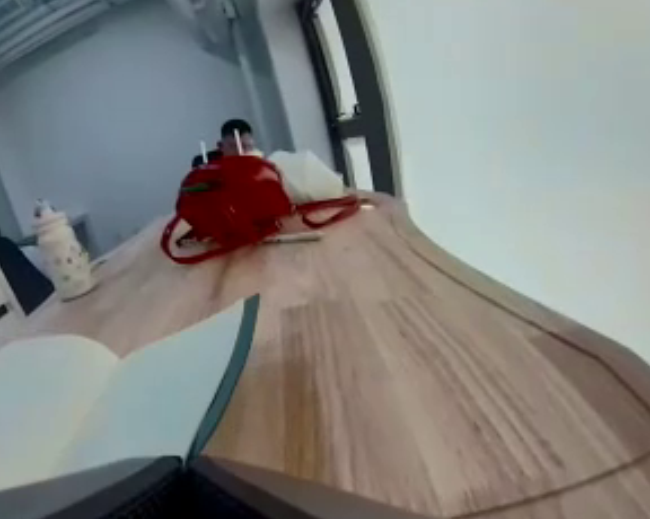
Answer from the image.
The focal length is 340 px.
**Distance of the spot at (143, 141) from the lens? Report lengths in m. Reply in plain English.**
Approximately 3.02 metres.

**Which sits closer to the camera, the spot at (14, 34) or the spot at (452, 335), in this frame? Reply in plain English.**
The spot at (452, 335), it seems.

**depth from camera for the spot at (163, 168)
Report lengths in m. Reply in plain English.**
Roughly 3.15 metres from the viewpoint.

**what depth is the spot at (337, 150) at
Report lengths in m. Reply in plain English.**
It's about 2.45 metres away.

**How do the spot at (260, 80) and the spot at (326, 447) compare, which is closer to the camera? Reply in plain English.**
The spot at (326, 447) is nearer the lens.

